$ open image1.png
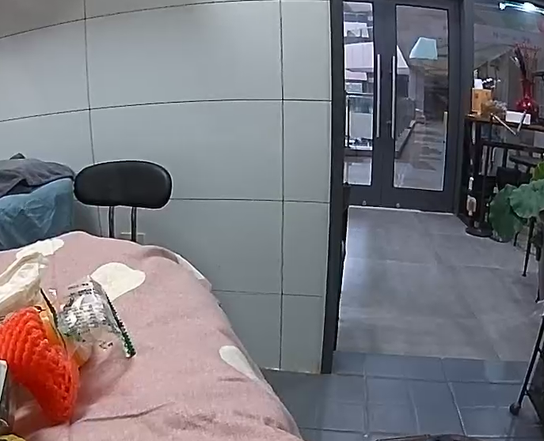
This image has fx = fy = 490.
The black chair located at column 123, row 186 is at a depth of 1.3 metres.
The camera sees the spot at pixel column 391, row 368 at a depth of 1.6 metres.
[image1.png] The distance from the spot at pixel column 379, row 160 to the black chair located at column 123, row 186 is 3.6 metres.
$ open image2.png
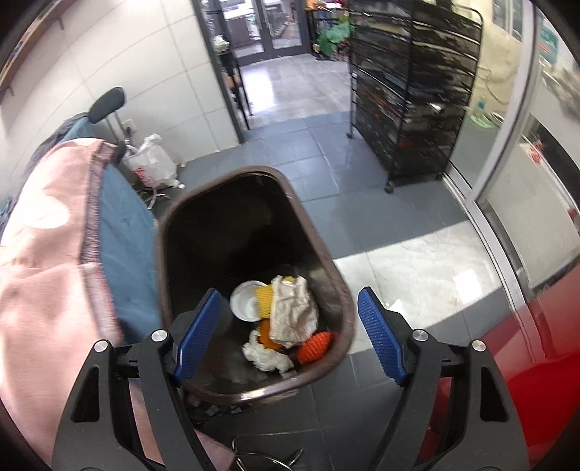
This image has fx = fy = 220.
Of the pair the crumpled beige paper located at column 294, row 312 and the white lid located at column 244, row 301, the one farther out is the white lid.
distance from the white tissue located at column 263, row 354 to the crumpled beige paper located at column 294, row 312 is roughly 0.1 metres
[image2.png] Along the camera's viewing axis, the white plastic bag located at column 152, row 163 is 1.1 metres out.
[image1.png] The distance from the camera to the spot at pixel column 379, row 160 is 4.6 metres.
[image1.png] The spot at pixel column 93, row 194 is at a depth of 1.4 metres.
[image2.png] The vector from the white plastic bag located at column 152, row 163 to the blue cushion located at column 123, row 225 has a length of 0.9 metres.
